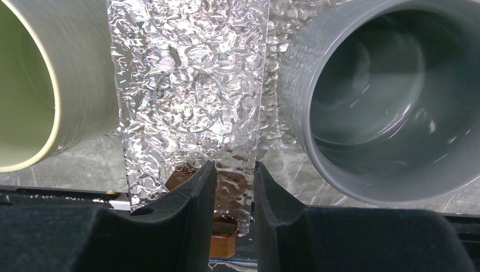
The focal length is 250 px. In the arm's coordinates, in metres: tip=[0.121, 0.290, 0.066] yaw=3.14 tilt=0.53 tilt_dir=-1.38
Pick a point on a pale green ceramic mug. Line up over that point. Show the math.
Pale green ceramic mug: at (59, 105)
Going straight down, the gripper lands at: (234, 165)
Error right in the image ~ -0.071 m
Error up in the image ~ 0.045 m
Image right, in the arm's axes = (cos(yaw), sin(yaw)) = (cos(3.14), sin(3.14)) = (-1.000, 0.002)
Image up, in the arm's axes = (-sin(yaw), cos(yaw)) = (-0.002, -1.000)
Move = error right * image right + error up * image up = -0.071 * (-1.000, 0.002) + 0.045 * (-0.002, -1.000) = (0.071, -0.045) m
Goal = tip + move = (0.121, 0.290) + (0.071, -0.045) = (0.192, 0.245) m
Length of the move = sqrt(0.071**2 + (-0.045)**2) = 0.084 m
Lined up before the move (within 0.02 m)? 0.084 >= 0.02, so no
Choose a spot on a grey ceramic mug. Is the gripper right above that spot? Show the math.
Grey ceramic mug: at (378, 80)
Going straight down, the gripper lands at: (234, 165)
Error right in the image ~ 0.097 m
Error up in the image ~ 0.044 m
Image right, in the arm's axes = (cos(yaw), sin(yaw)) = (cos(3.14), sin(3.14)) = (-1.000, 0.002)
Image up, in the arm's axes = (-sin(yaw), cos(yaw)) = (-0.002, -1.000)
Move = error right * image right + error up * image up = 0.097 * (-1.000, 0.002) + 0.044 * (-0.002, -1.000) = (-0.097, -0.044) m
Goal = tip + move = (0.121, 0.290) + (-0.097, -0.044) = (0.024, 0.246) m
Length of the move = sqrt((-0.097)**2 + (-0.044)**2) = 0.107 m
Lined up (within 0.02 m)? 0.107 >= 0.02, so no
